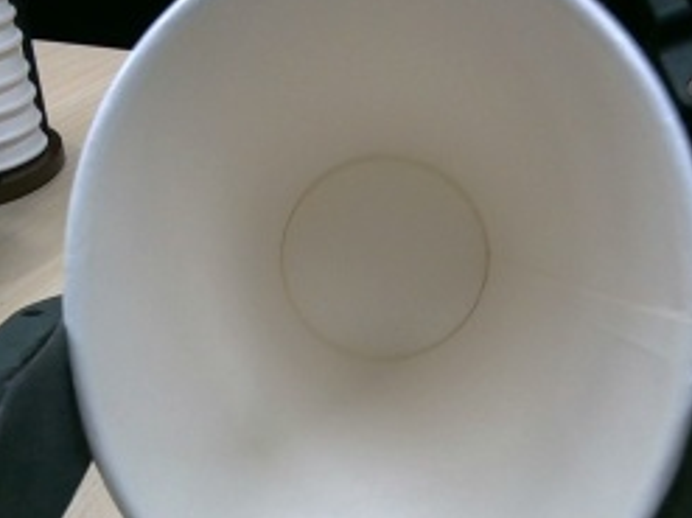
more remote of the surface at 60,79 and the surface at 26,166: the surface at 60,79
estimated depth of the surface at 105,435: 7.7 cm
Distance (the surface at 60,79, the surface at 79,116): 8.4 cm
